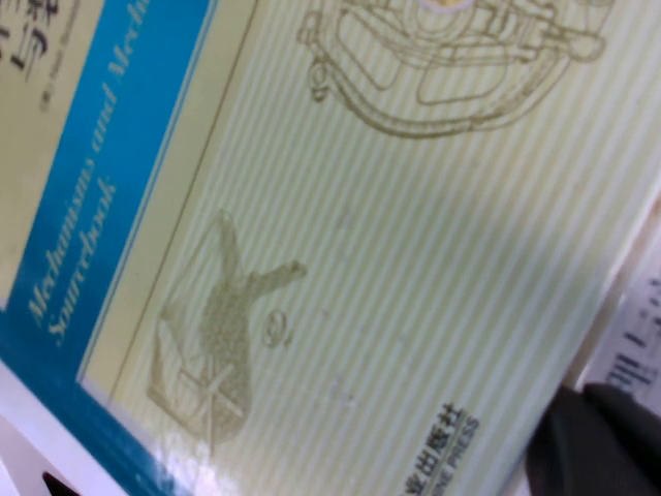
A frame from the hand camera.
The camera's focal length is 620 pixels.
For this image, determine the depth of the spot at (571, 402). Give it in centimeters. 10.4 centimeters, roughly.
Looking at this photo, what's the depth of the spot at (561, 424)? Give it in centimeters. 9.8 centimeters, roughly.
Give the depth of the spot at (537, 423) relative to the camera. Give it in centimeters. 11.4 centimeters.
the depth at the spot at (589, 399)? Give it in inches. 4.2 inches, roughly.
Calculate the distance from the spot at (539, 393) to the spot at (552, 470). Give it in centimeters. 1.6 centimeters
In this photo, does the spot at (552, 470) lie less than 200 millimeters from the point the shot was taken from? Yes
